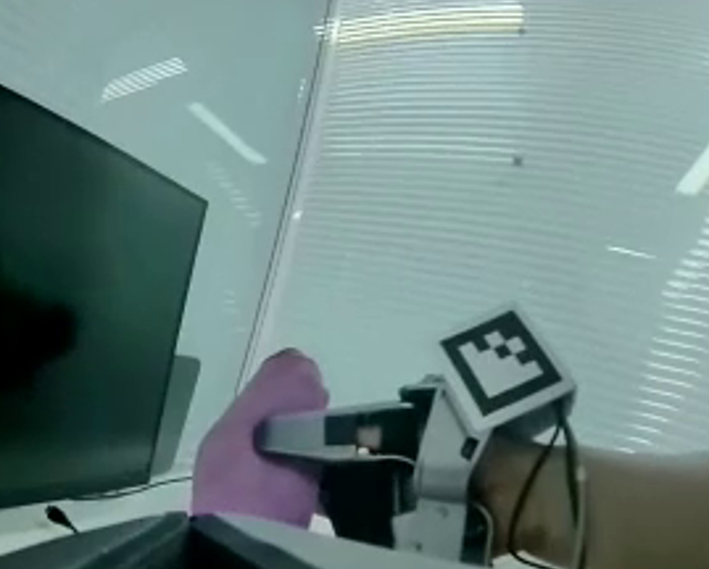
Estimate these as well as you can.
Which sits in front relative to the camera, point (285, 233) or point (156, 54)?

Point (156, 54)

Which sits in front relative to the camera, point (32, 259) or point (457, 17)?

Point (32, 259)

Which sits in front relative to the camera, point (172, 488) or point (528, 399)?

Point (528, 399)

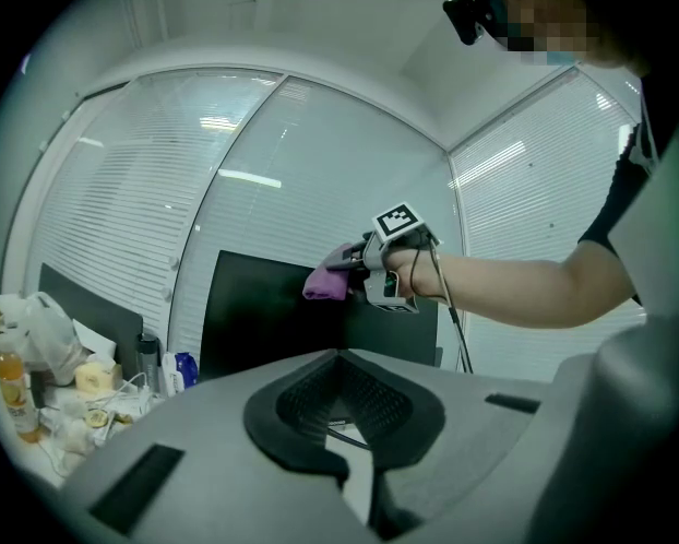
Which sits in front relative to the camera, point (275, 292) or point (227, 180)?

Point (275, 292)

Which sits in front relative to the camera, point (412, 356) or point (296, 203)?

Point (412, 356)

Which sits in front relative to the camera, point (431, 221) or point (259, 128)?

Point (259, 128)

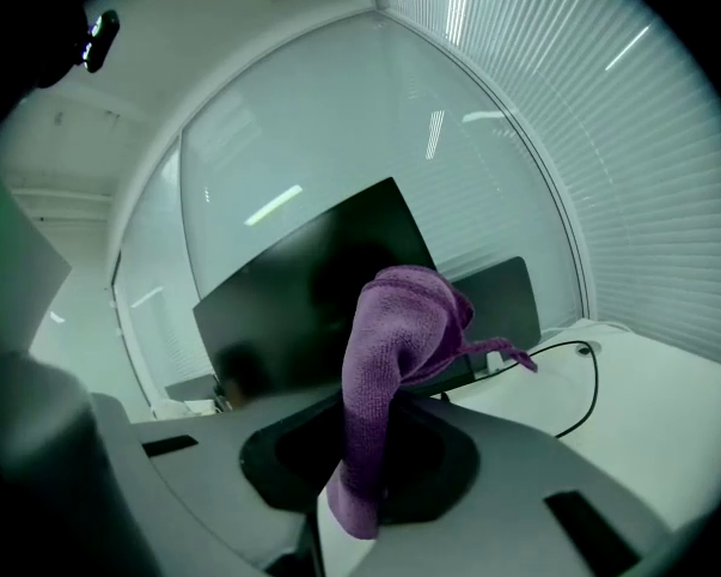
Which sits in front relative to the camera, point (377, 147) or point (471, 333)?

Point (471, 333)

Which sits in front relative to the camera, point (243, 199) or point (244, 394)?

Point (244, 394)

Which sits in front relative to the camera, point (338, 150) or point (501, 174)?

Point (501, 174)

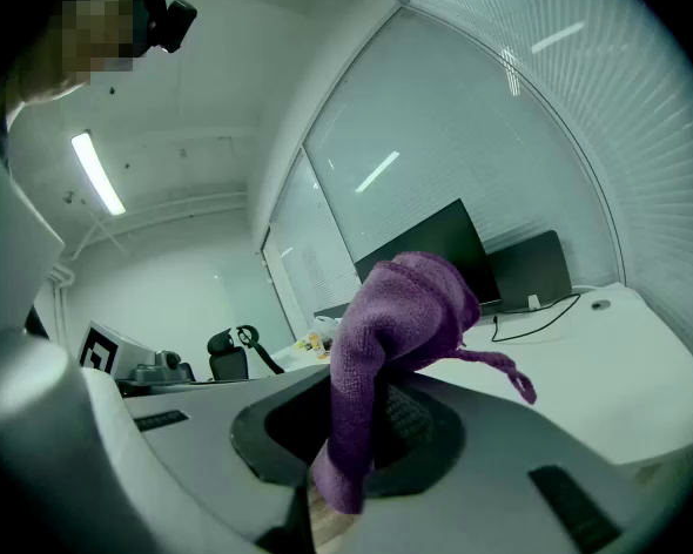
Which sits in front relative to the camera, point (444, 234) or point (329, 216)?

Point (444, 234)

Which sits in front relative to the camera, point (426, 143) or point (216, 222)?

Point (426, 143)

Which sits in front relative to the camera, point (511, 296) or point (255, 245)?

Point (511, 296)

